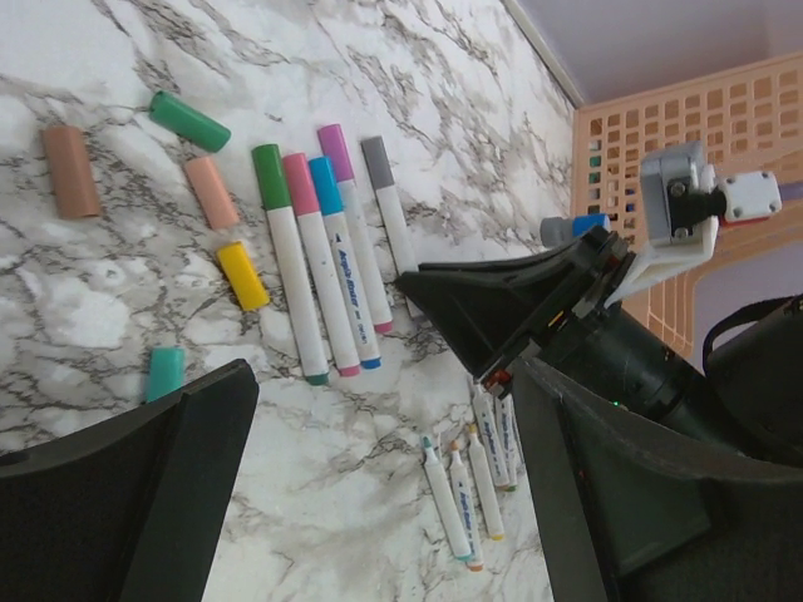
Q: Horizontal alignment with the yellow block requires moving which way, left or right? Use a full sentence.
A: In this image, the yellow block sits on the gripper's left.
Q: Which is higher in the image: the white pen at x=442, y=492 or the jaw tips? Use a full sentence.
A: In the image, the jaw tips appear higher than the white pen at x=442, y=492.
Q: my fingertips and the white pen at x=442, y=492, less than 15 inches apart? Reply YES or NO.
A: YES
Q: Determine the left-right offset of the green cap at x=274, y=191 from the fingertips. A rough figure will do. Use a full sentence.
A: Compared with the fingertips, the green cap at x=274, y=191 sits off to the side by 2 inches left.
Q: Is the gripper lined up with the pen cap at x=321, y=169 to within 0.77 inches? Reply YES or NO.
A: NO
